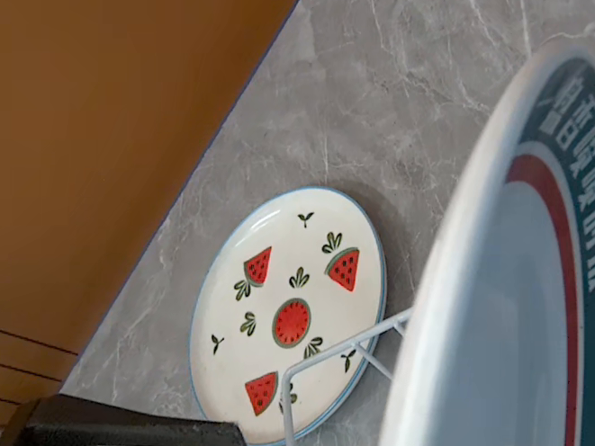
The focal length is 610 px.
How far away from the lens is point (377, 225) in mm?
493

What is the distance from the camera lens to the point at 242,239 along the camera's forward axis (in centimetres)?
57.4

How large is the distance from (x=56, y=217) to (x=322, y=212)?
0.333 m

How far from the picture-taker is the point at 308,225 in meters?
0.532

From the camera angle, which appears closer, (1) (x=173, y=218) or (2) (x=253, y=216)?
(2) (x=253, y=216)

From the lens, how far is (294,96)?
2.074 ft

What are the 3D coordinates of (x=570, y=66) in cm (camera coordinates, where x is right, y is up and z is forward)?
(4.9, 2.6, 10.4)

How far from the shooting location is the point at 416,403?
6.5 cm

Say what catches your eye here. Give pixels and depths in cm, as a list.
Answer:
- table (456, 34): 51.8 cm
- watermelon plate (288, 316): 50.8 cm

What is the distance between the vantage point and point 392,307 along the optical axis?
453 mm

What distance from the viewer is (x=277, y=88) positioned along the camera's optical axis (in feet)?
2.159

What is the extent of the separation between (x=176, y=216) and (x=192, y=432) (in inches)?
18.29

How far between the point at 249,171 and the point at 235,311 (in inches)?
5.82

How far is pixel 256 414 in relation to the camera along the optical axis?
48.7 cm

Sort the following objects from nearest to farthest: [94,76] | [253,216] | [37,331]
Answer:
1. [253,216]
2. [94,76]
3. [37,331]

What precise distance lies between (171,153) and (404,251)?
377mm

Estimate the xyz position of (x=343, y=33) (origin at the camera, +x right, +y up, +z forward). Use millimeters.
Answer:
(51, 182, 621)
